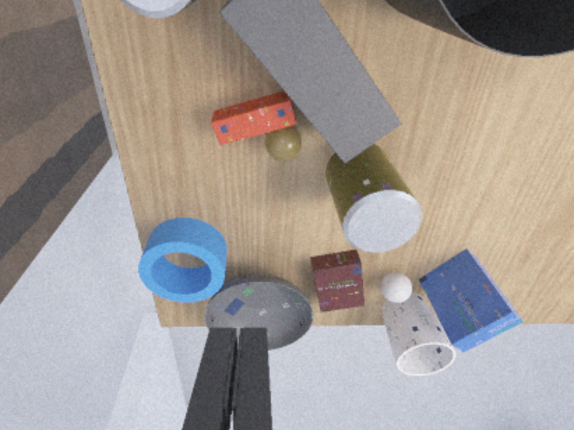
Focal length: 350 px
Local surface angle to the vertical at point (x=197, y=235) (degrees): 0
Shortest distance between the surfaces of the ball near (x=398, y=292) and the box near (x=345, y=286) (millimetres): 26
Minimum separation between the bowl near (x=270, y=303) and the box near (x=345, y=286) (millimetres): 14
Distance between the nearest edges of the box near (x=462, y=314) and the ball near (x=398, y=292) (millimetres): 21
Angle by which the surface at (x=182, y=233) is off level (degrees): 90
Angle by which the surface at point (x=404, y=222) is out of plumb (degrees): 90
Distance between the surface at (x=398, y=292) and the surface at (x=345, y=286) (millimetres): 72
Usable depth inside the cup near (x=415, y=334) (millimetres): 87
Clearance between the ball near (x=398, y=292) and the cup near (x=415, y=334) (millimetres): 19
